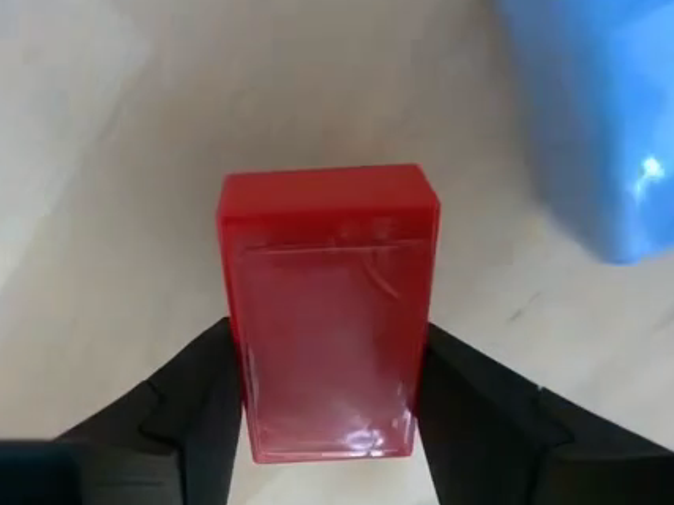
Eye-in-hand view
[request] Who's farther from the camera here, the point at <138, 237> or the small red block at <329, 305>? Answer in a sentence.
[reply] The point at <138, 237> is farther.
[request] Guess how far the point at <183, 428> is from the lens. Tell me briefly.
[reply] About 6.1 cm from the camera.
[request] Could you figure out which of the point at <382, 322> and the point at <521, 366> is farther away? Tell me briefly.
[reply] Probably the point at <521, 366>.
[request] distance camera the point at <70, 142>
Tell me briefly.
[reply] Looks like 10.1 cm.
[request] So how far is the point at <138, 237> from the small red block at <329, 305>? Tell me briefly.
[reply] Roughly 5.4 cm.
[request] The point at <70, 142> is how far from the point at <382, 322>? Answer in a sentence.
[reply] It's about 7.4 cm.
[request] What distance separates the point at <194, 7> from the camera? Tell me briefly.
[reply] Looks like 9.5 cm.
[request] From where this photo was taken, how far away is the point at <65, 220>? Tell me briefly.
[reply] Approximately 10.9 cm.
